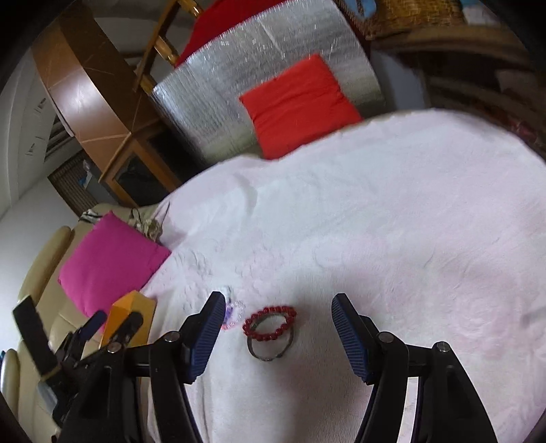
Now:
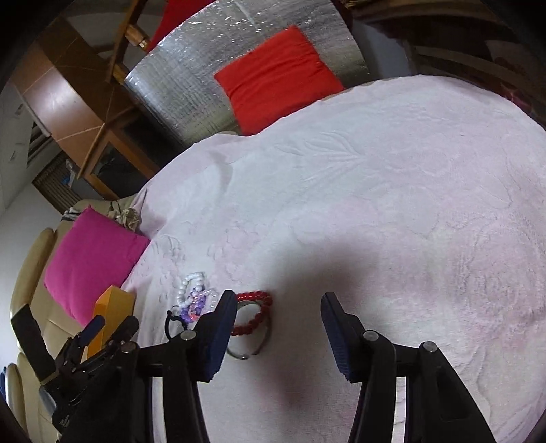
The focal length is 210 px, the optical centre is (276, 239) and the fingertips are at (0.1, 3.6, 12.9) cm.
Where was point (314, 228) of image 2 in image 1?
[333, 255]
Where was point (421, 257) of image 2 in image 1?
[418, 282]
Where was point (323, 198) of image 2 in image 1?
[341, 231]
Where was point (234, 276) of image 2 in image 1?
[261, 292]
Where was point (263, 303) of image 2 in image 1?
[288, 315]
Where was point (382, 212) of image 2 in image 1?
[389, 245]
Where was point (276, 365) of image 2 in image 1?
[297, 366]
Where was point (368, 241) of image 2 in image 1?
[376, 268]
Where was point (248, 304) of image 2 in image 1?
[275, 316]
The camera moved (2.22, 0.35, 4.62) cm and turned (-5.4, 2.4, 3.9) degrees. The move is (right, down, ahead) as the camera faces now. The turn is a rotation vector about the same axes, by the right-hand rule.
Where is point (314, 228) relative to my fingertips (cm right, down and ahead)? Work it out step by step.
In image 1: (333, 255)
Lens distortion: too large to triangulate
Estimated depth ≈ 22.1 cm
Right of the camera = (x - centre x) * depth / focal length = (314 - 276) * 22.1 / 210 = 4.0 cm
Down from the camera = (y - centre y) * depth / focal length = (228 - 239) * 22.1 / 210 = -1.2 cm
From the fingertips = (right, down, depth) - fingertips = (4.0, -1.2, 22.1) - (0.1, 3.6, 12.9) = (3.9, -4.8, 9.2) cm
Would closing now pinch that exact spot? no
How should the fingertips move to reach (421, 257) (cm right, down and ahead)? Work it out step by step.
In image 1: (418, 282)
Lens distortion: too large to triangulate
Estimated depth ≈ 14.3 cm
Right of the camera ≈ 12.0 cm
Down from the camera ≈ 1.5 cm
From the fingertips = (right, down, depth) - fingertips = (12.0, 1.5, 14.3) - (0.1, 3.6, 12.9) = (11.9, -2.1, 1.4) cm
Would closing now pinch that exact spot? no
